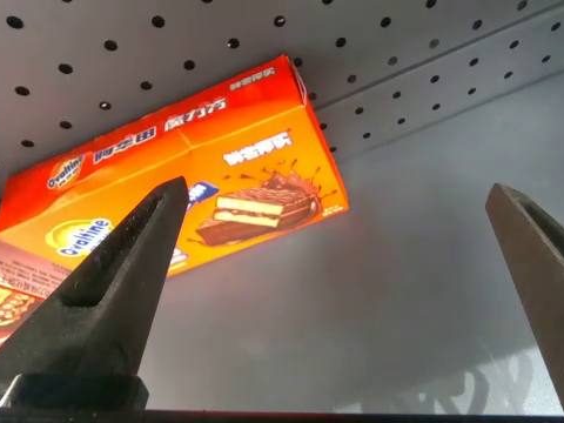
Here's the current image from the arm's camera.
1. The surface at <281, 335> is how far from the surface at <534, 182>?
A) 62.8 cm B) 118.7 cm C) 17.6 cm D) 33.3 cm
C
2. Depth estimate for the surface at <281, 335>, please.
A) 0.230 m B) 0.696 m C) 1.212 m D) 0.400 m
A
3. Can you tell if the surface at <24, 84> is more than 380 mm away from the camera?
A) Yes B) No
B
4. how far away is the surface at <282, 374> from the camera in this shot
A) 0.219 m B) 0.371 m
A
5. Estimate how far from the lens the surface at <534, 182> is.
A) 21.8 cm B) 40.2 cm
A
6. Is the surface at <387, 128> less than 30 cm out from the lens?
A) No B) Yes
B
